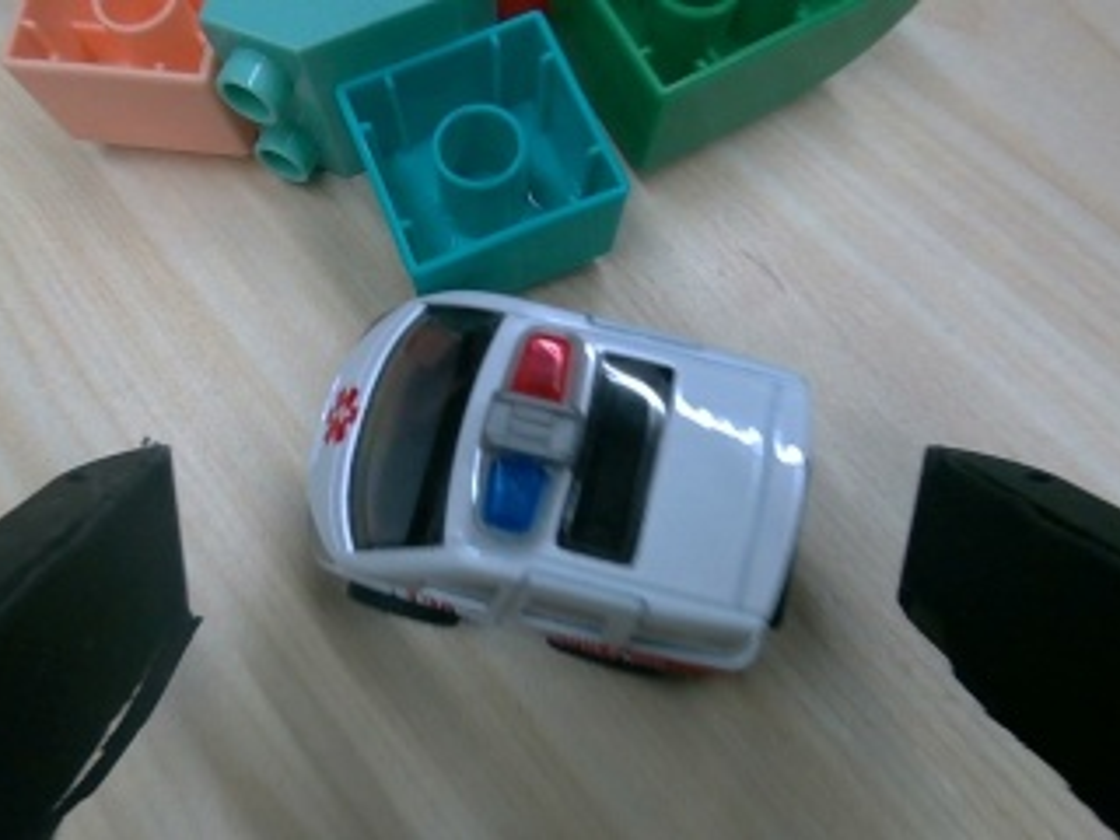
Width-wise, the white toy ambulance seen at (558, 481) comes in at 3.2 centimeters.
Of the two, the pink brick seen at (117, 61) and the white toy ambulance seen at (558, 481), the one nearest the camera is the white toy ambulance.
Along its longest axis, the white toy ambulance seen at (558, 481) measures 5.3 centimeters.
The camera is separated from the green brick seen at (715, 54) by 10.9 centimeters.
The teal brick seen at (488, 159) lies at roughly 11.0 centimeters from the camera.
